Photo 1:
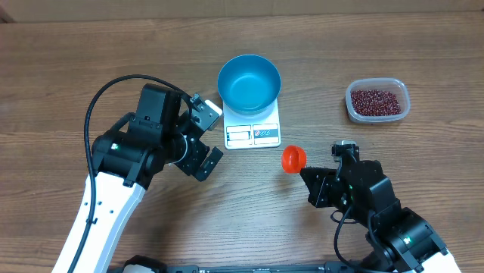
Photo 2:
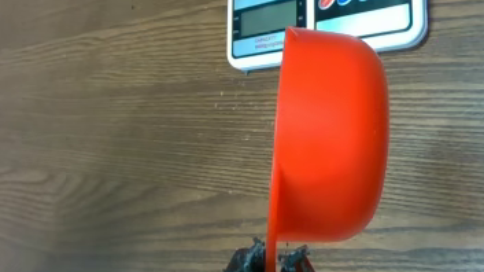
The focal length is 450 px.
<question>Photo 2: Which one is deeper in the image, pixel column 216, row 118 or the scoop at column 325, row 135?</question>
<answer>Pixel column 216, row 118.</answer>
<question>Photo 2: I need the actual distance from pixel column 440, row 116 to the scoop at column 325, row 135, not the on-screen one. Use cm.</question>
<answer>~18.3 centimetres.</answer>
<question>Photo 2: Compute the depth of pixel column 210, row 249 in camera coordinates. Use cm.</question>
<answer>~34.2 centimetres.</answer>
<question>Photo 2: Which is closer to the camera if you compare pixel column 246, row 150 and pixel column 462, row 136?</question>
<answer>Pixel column 462, row 136.</answer>
